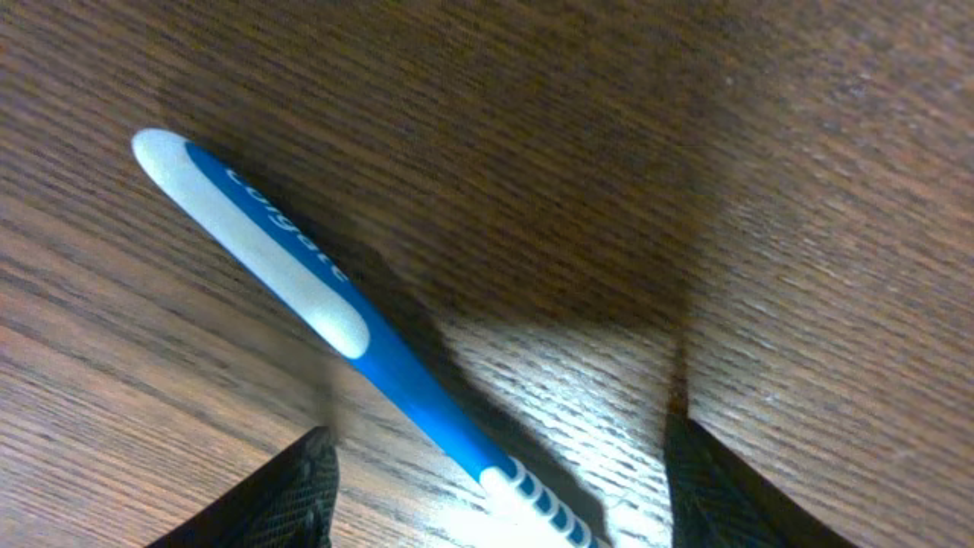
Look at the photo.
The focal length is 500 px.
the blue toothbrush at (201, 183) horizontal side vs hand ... Left
